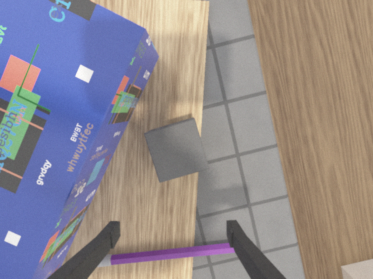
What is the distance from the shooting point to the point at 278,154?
0.693 feet

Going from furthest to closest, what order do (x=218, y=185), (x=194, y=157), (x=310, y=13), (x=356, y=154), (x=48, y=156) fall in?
(x=356, y=154), (x=310, y=13), (x=218, y=185), (x=194, y=157), (x=48, y=156)

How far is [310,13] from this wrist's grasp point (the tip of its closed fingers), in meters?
0.890

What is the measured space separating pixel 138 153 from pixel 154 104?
4.4 centimetres

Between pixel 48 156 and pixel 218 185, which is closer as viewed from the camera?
pixel 48 156

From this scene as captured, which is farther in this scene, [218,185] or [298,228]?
[298,228]

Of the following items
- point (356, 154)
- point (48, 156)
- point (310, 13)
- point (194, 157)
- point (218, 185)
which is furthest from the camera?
point (356, 154)

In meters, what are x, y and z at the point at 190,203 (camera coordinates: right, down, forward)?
(0.003, 0.057, 0.213)

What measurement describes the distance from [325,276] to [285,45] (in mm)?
853

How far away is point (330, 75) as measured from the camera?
809 millimetres

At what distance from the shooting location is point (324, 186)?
2.803 ft

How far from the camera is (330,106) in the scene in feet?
2.694

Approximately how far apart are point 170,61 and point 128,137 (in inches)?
2.91

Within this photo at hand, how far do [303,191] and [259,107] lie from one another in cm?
77.1

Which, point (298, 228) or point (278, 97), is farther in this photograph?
point (298, 228)

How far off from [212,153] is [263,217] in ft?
0.247

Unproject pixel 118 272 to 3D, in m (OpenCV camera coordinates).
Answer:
(-0.063, 0.123, 0.221)

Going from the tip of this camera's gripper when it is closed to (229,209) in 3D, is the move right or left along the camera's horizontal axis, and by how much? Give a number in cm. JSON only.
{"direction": "right", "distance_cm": 4.8}

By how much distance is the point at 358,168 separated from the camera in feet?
2.779

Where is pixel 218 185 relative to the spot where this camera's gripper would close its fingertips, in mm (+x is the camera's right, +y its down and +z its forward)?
(37, -16, 59)

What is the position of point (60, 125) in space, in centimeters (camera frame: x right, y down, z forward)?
(-7.2, -0.8, 13.6)

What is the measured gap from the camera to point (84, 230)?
216mm

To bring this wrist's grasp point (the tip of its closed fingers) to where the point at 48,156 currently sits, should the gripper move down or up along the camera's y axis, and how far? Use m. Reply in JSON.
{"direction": "up", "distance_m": 0.047}

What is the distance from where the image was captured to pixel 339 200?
860 millimetres

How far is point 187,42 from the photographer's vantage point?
0.197 meters

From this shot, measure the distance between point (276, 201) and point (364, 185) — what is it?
853 mm

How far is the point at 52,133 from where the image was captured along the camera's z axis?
136 mm
